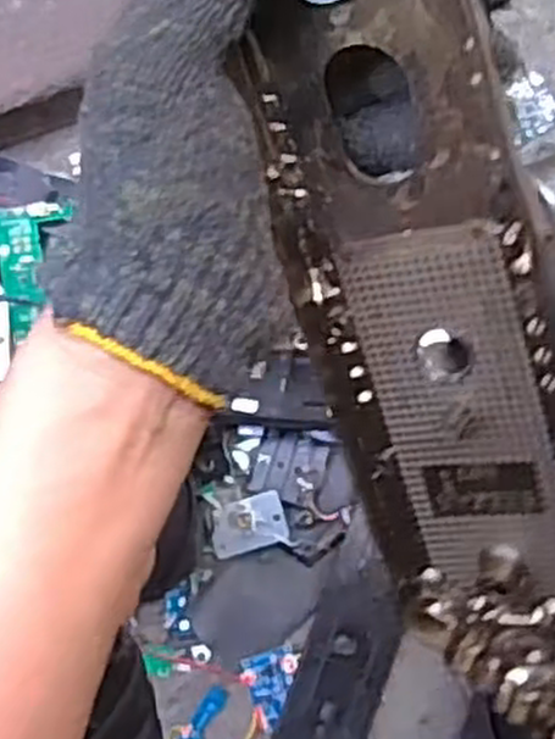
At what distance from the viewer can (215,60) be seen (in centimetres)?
23.6

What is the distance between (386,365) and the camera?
294 mm

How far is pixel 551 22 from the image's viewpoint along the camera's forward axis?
808 millimetres

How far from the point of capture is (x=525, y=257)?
25.9cm

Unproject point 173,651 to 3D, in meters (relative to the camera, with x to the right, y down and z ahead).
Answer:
(-0.080, 0.217, 0.761)

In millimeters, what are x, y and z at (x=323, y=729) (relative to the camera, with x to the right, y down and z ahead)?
(35, 271, 746)

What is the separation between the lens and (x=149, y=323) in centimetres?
25.0

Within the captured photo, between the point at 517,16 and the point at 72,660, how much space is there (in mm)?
719

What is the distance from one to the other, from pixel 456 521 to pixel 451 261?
0.09 metres

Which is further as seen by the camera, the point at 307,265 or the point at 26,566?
the point at 307,265

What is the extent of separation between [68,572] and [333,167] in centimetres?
13.3

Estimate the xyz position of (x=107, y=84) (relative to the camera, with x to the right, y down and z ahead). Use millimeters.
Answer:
(-42, -71, 233)

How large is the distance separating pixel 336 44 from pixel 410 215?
0.05m

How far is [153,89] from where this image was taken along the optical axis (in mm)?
228

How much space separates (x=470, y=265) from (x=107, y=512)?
4.78 inches

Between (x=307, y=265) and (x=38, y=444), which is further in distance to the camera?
(x=307, y=265)

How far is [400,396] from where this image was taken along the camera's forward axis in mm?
297

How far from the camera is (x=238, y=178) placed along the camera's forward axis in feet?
0.81

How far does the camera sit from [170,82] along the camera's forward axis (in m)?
0.23

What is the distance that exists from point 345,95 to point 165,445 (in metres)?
0.11
